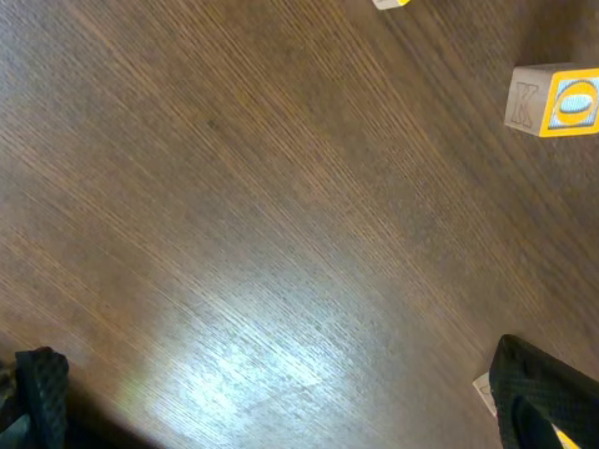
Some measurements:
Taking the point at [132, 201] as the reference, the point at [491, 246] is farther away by 4.1 cm.
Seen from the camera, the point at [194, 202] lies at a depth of 23.1 cm.
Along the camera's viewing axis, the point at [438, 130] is 23.0 cm out.
